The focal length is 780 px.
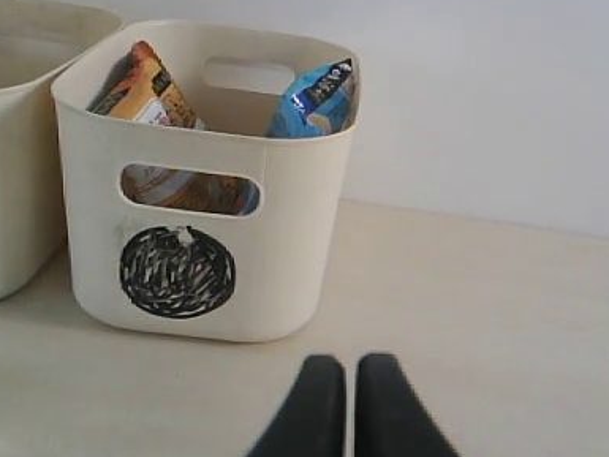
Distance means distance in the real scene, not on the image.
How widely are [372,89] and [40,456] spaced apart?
39.1 cm

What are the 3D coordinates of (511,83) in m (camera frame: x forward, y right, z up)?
(0.634, 0.172, 0.121)

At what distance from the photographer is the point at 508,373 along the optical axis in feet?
1.612

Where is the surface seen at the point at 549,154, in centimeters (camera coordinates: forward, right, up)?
(65.8, 21.1, 6.4)

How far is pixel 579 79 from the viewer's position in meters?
0.624

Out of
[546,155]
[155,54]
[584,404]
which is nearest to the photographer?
[584,404]

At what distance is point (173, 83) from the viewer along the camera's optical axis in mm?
588

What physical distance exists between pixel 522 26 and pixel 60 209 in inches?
14.82

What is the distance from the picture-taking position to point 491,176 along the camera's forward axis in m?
0.676

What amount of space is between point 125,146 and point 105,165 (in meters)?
0.018

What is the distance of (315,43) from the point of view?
0.628 metres

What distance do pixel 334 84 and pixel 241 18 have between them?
0.141 m

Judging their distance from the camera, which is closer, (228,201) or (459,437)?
(459,437)

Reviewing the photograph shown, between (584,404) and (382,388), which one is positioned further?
(584,404)

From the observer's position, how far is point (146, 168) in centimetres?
48.5

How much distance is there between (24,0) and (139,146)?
0.988ft

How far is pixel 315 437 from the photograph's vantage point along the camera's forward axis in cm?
9.1

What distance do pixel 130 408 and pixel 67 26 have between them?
35.6 cm

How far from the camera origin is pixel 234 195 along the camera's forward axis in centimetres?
49.0

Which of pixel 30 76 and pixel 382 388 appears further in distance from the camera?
pixel 30 76

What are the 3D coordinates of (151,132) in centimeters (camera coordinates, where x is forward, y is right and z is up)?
(41.8, -8.1, 5.1)

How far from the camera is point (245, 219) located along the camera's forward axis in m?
0.443

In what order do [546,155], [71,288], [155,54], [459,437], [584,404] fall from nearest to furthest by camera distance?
[459,437] < [584,404] < [71,288] < [155,54] < [546,155]
